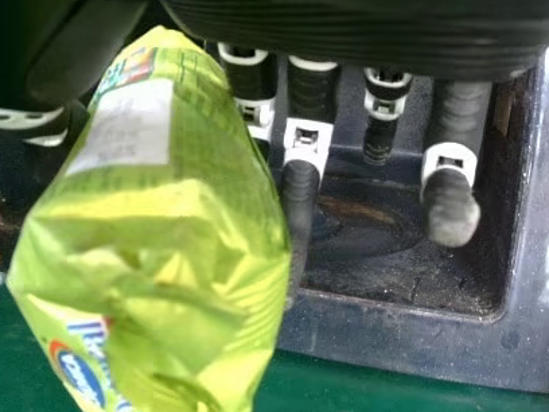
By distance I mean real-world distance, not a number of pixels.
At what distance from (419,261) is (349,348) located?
75 mm

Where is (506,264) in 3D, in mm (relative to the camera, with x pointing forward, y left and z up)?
(196, -99, -27)

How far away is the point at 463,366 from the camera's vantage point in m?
0.207

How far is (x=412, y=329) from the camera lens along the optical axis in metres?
0.212

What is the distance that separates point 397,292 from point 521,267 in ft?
0.200

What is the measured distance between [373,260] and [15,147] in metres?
0.235

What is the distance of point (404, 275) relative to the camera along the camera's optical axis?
25.2 cm

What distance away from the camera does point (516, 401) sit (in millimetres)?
201

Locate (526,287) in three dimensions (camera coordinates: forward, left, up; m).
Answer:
(0.190, -0.105, -0.036)

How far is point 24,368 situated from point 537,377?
241mm

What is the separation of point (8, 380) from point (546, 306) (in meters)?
0.246

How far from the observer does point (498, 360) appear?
0.657ft

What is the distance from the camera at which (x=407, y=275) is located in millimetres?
252

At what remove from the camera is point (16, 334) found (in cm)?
24.5

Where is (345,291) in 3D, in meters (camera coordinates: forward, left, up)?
(0.230, -0.033, -0.041)

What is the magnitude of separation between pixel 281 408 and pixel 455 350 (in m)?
0.081

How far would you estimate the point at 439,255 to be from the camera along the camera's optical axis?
0.283 m

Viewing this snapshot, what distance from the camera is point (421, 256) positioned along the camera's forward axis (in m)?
0.283
